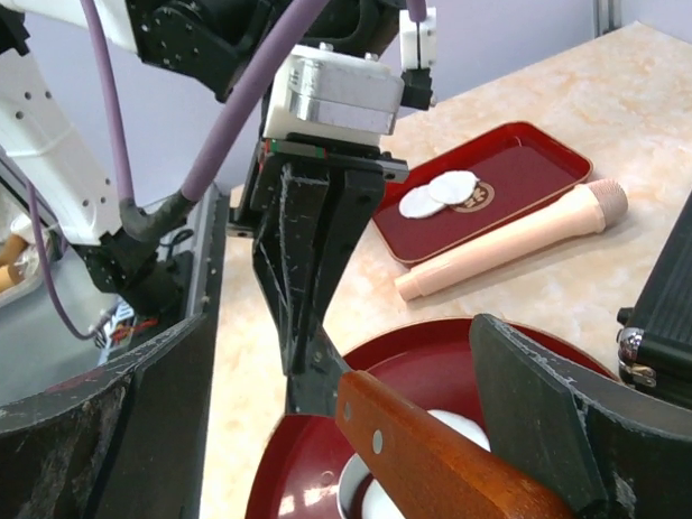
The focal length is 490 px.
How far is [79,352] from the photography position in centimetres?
64.4

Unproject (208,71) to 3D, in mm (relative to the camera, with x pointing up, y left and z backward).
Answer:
(114, 83, -293)

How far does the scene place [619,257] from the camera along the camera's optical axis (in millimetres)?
441

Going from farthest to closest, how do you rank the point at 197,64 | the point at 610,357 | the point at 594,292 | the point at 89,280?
the point at 89,280 → the point at 594,292 → the point at 610,357 → the point at 197,64

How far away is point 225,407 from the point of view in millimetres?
491

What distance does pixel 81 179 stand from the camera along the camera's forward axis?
0.493 meters

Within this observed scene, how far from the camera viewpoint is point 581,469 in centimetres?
7.6

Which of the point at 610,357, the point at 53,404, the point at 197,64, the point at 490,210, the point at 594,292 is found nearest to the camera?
the point at 53,404

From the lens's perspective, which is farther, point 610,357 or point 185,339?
point 610,357

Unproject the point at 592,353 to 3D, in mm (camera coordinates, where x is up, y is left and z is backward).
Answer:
(-76, -199, -385)

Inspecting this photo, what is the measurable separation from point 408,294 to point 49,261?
2.281 feet

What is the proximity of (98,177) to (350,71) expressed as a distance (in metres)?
0.419

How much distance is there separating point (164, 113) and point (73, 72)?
0.456 ft

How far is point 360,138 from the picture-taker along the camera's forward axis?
23.6cm

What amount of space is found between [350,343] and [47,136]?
348 mm

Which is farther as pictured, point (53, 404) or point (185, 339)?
point (185, 339)

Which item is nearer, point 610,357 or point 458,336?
point 610,357

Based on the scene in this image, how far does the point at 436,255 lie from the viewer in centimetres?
50.7

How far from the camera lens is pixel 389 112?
0.641 ft

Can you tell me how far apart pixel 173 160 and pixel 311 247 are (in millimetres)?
684

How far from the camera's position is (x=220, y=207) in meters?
0.816

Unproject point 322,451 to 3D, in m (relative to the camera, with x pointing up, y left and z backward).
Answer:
(-0.162, 0.020, -0.408)

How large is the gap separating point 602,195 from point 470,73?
46.1cm
